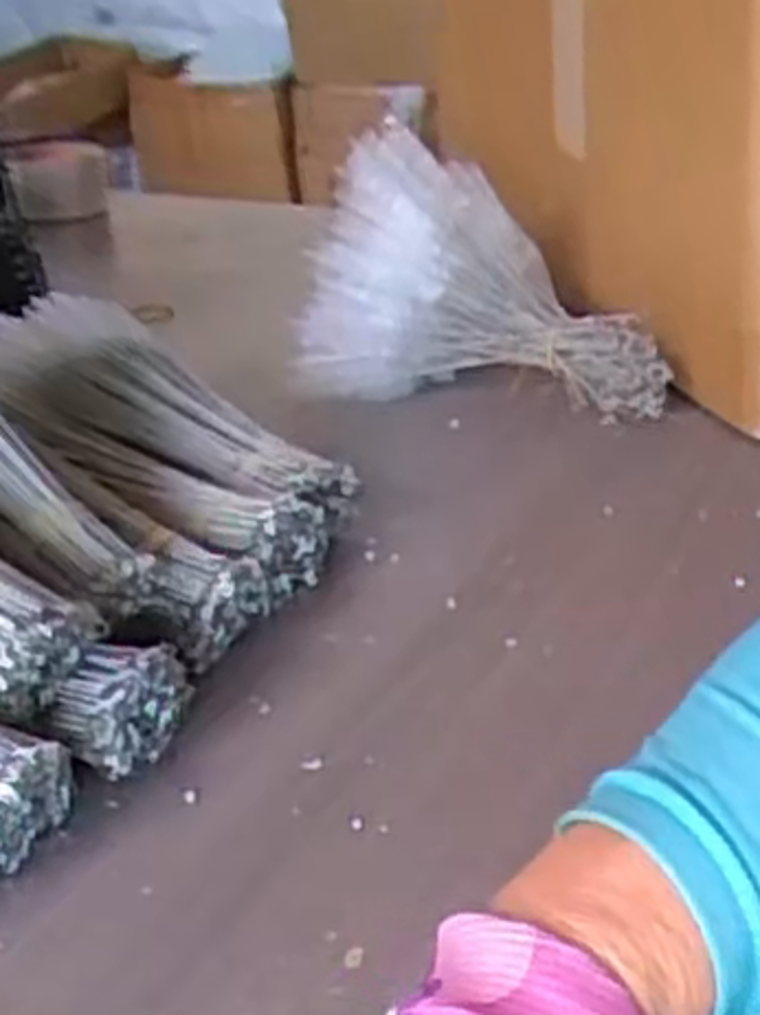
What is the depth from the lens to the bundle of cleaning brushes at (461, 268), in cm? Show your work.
Edges: (296, 373), (673, 373)
Real size across the line of sight ≈ 22.7 cm
Size in the image = 673 - 296 = 377 px
Focal length ≈ 1440 px
Depth = focal length · real size / size in the image = 1440 · 22.7 / 377 = 86.7 cm
